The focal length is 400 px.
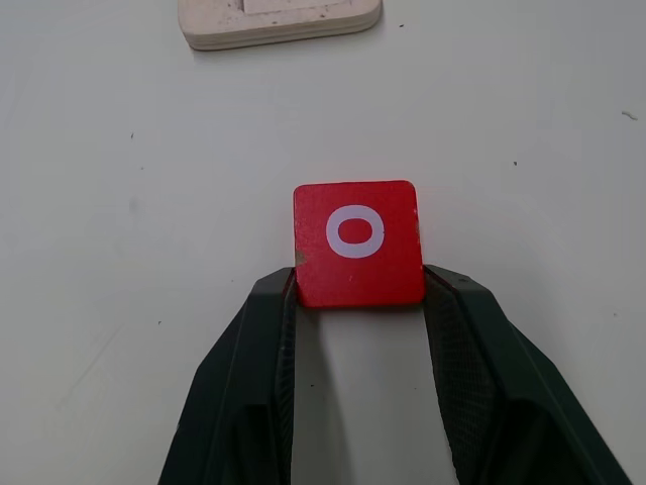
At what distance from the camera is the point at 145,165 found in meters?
0.125

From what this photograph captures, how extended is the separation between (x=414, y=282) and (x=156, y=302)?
0.073 meters

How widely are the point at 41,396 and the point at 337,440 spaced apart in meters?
0.084

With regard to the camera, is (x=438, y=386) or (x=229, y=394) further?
(x=438, y=386)

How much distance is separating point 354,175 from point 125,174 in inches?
2.83

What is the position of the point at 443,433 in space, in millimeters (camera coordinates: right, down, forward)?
(32, 49, 101)

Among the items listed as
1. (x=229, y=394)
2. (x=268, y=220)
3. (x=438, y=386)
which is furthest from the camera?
(x=268, y=220)

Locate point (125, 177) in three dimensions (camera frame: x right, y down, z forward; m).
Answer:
(-0.061, -0.020, 0.124)

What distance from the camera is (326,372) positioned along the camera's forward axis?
107mm

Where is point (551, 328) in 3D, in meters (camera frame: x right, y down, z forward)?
(0.065, 0.024, 0.110)

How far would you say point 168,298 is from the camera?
0.115 m

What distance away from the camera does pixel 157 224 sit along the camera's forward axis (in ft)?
0.395

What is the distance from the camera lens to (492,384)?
2.44 inches

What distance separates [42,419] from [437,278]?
0.113 meters

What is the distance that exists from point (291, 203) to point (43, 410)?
0.091 m

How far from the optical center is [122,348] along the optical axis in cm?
11.3

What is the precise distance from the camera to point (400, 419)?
0.337 ft

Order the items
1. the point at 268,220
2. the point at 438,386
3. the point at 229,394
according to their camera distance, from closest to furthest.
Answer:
1. the point at 229,394
2. the point at 438,386
3. the point at 268,220

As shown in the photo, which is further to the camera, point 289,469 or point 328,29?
point 328,29

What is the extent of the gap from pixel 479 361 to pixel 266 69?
4.31 inches

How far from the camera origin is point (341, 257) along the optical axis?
95 millimetres

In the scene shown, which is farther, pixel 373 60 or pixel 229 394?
pixel 373 60

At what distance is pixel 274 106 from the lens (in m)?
0.128
